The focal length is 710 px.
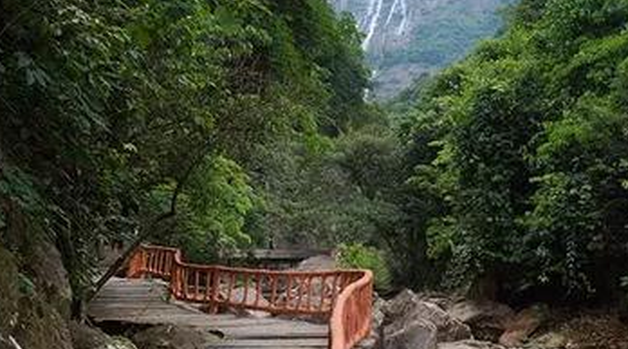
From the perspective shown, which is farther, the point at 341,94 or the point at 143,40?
the point at 341,94

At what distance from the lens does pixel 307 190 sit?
3089 centimetres

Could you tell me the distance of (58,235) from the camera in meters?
7.01

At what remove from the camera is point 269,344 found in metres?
10.1

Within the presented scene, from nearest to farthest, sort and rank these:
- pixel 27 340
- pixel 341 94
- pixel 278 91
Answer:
pixel 27 340 → pixel 278 91 → pixel 341 94

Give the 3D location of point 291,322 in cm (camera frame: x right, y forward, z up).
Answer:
(-35, 1199, -247)

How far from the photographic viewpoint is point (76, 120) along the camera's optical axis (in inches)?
207

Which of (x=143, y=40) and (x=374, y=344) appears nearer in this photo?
(x=143, y=40)

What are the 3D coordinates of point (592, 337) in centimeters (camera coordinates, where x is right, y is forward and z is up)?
(595, 1458, -348)

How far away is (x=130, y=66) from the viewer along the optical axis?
5.66 meters

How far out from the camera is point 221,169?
1230 centimetres

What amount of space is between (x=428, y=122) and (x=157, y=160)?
56.1 ft

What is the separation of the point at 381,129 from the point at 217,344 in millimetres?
26451

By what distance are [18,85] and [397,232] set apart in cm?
2264

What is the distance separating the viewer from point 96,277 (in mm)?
10782

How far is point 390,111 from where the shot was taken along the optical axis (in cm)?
5825

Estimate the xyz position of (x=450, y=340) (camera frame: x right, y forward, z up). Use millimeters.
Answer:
(2669, 13700, -3255)

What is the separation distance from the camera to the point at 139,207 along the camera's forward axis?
8.86 meters

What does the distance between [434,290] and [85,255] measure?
718 inches

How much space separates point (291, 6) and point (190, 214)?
985cm

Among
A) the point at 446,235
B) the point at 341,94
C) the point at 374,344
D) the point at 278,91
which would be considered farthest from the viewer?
the point at 341,94

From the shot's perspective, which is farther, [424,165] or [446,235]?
[424,165]

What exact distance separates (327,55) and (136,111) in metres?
20.1
